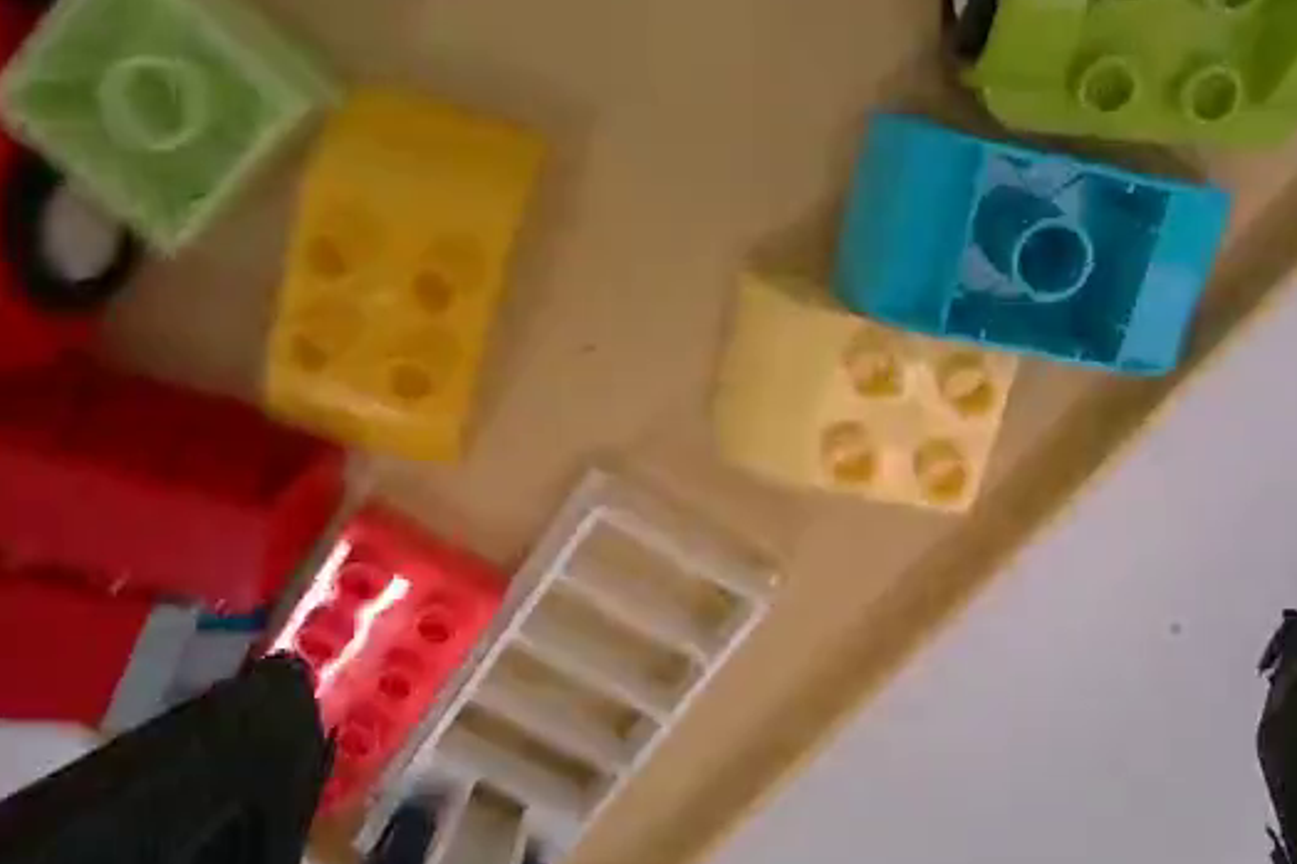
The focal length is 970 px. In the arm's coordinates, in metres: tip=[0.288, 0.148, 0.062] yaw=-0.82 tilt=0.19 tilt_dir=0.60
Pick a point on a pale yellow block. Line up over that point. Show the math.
Pale yellow block: pixel (874, 397)
Spot straight below the gripper: (783, 440)
Offset right in the image ~ 0.015 m
Offset up in the image ~ 0.008 m
Image right, in the arm's axes = (cos(yaw), sin(yaw)) = (cos(-0.82), sin(-0.82)) = (0.682, -0.731)
Image up, in the arm's axes = (-sin(yaw), cos(yaw)) = (0.731, 0.682)
Move = offset right * image right + offset up * image up = 0.015 * (0.682, -0.731) + 0.008 * (0.731, 0.682) = (0.016, -0.006) m
Goal = tip + move = (0.288, 0.148) + (0.016, -0.006) = (0.304, 0.142) m
Distance to move = sqrt(0.016**2 + (-0.006)**2) = 0.017 m
Lined up before moving (within 0.02 m)? 0.017 < 0.02, so yes
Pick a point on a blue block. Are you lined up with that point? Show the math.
Blue block: pixel (1028, 241)
Spot straight below the gripper: (783, 440)
Offset right in the image ~ 0.040 m
Offset up in the image ~ 0.033 m
Image right, in the arm's axes = (cos(yaw), sin(yaw)) = (cos(-0.82), sin(-0.82)) = (0.682, -0.731)
Image up, in the arm's axes = (-sin(yaw), cos(yaw)) = (0.731, 0.682)
Move = offset right * image right + offset up * image up = 0.040 * (0.682, -0.731) + 0.033 * (0.731, 0.682) = (0.051, -0.007) m
Goal = tip + move = (0.288, 0.148) + (0.051, -0.007) = (0.339, 0.141) m
Distance to move = sqrt(0.051**2 + (-0.007)**2) = 0.051 m
Lined up (within 0.02 m)? 0.051 >= 0.02, so no
